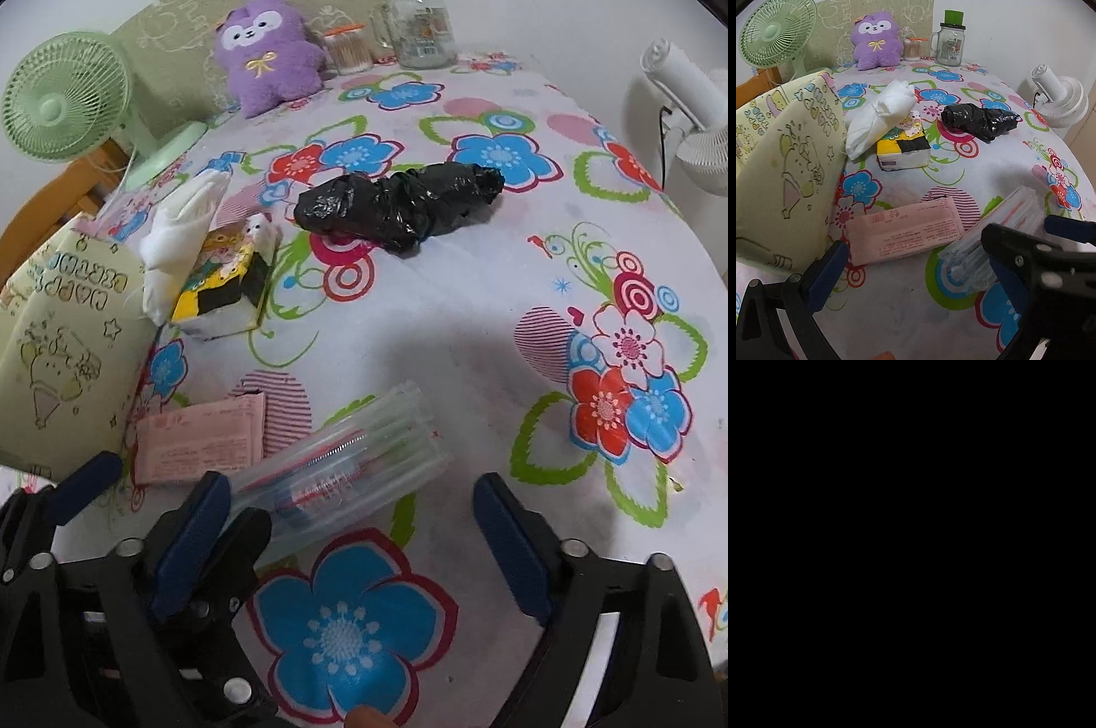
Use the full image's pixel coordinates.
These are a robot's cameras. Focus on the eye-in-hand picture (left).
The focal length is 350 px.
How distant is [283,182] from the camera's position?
247 mm

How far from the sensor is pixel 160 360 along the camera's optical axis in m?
0.198

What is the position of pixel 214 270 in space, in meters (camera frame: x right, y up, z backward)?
(-0.087, 0.055, -0.183)

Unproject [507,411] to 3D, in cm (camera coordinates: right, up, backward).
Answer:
(5.7, -1.8, -12.8)

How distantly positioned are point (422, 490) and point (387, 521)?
0.061 ft

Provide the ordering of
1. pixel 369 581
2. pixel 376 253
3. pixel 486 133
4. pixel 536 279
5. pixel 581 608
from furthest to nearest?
pixel 486 133
pixel 376 253
pixel 536 279
pixel 369 581
pixel 581 608

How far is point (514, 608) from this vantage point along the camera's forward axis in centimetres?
9.3

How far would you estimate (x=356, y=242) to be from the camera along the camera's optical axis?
0.620 feet

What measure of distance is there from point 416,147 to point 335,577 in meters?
0.276

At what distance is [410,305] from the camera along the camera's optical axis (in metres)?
0.162

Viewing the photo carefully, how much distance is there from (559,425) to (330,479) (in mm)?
92

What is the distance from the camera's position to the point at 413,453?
12.5 centimetres

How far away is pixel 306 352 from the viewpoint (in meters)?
0.166

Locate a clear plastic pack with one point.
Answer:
(337, 465)

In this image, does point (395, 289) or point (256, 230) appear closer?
point (395, 289)

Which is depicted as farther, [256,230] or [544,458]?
[256,230]

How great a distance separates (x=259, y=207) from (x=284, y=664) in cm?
28.9

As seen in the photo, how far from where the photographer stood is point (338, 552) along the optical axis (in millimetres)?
121
